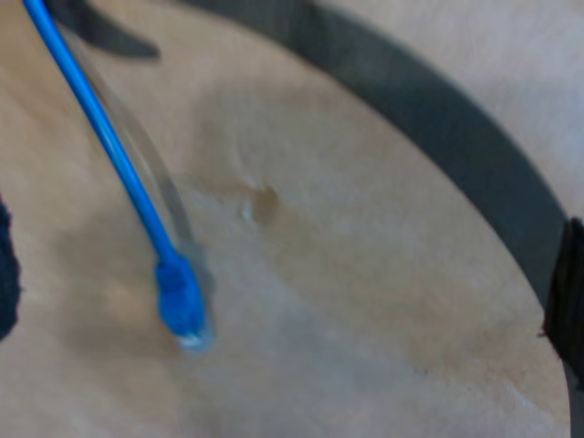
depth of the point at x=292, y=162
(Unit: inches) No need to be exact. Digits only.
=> 8
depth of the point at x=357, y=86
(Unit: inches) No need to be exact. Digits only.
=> 7
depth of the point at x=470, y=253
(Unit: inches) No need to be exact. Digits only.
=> 8
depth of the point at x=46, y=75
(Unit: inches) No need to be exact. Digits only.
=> 8
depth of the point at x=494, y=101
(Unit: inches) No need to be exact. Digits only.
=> 7
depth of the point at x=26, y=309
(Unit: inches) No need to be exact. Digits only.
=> 9
